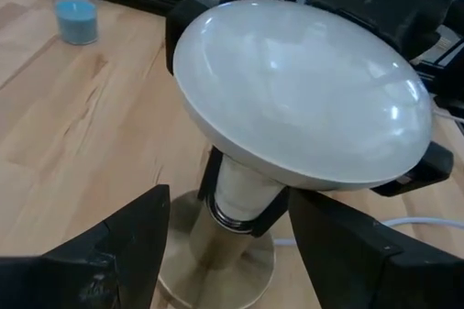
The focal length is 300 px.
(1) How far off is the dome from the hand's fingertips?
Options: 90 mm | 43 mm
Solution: 43 mm
